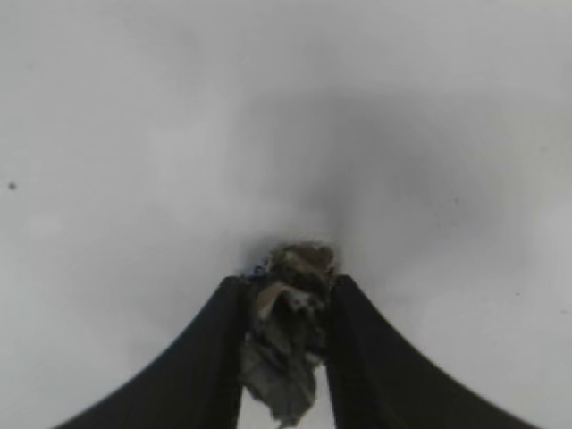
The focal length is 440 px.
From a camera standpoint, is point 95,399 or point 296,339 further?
point 95,399

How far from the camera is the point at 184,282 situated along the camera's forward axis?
12.8 centimetres

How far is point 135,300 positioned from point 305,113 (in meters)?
0.075

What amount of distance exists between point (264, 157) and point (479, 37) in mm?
58

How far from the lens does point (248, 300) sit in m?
0.111

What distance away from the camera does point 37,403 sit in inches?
5.81

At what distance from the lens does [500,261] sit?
4.87 inches

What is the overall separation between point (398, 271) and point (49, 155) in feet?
0.324

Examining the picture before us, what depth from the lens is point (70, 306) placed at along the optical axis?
5.20 inches

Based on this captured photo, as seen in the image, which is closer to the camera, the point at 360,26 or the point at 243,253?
the point at 360,26

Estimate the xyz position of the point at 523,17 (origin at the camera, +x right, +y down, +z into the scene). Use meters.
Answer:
(0.053, -0.041, 0.100)

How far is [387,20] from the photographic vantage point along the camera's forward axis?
0.100 meters

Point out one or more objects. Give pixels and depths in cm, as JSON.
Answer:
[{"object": "crumpled paper scrap", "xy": [284, 343], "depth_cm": 10.6}]

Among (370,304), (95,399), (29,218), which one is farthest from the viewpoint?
(95,399)

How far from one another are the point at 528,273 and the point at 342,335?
0.064m

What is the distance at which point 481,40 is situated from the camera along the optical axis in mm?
102

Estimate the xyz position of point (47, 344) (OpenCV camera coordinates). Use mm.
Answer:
(-75, 46, 138)

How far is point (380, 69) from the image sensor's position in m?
0.105
